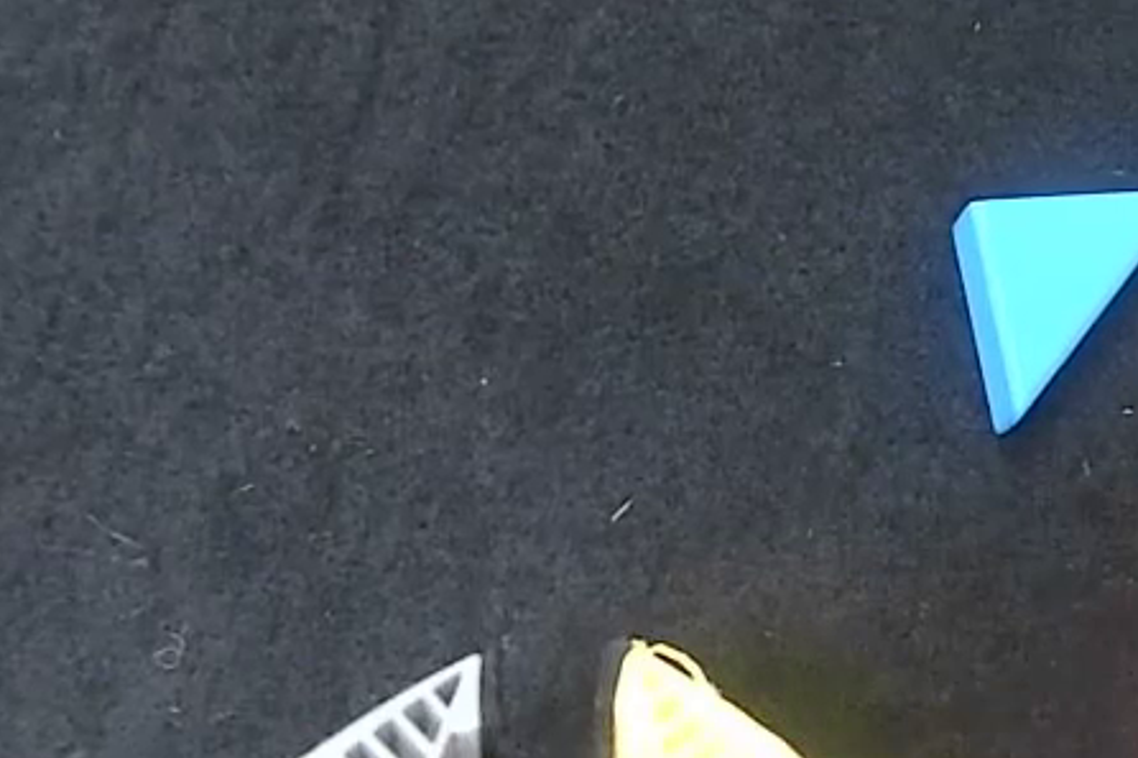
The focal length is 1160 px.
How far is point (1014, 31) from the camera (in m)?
0.186
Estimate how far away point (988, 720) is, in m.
0.154
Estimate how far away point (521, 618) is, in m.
0.157
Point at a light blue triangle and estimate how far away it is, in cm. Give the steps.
Position in the image: (1055, 284)
Edge pixels: (959, 211), (1099, 317)
Size in the image = sqrt((1099 - 959)**2 + (317 - 211)**2) = 176 px
Real size ~ 2.5 cm
Depth = focal length * real size / size in the image = 1160 * 2.5 / 176 = 16.5 cm
